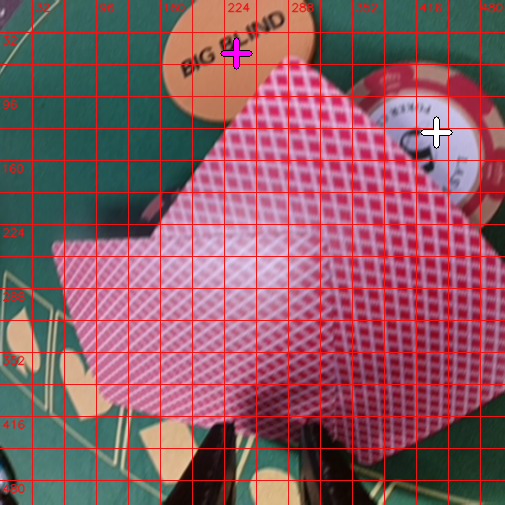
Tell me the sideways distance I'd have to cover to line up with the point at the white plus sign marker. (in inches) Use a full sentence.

The lateral offset of the point at the white plus sign marker from the gripper fingertips is 1.3 in right.

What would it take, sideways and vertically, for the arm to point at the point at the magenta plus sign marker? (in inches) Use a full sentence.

The lateral and vertical move bringing the gripper in line with the point at the magenta plus sign marker is 0.4 in left and 4.0 in up.

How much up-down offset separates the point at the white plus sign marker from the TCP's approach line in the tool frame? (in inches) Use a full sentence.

Looking through the wrist camera, the vertical separation between the gripper's forward line and the point at the white plus sign marker is 3.3 in up.

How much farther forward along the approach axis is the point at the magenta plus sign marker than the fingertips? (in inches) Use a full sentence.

The fingertips would draw level with the point at the magenta plus sign marker after a forward move of 1.7 in.

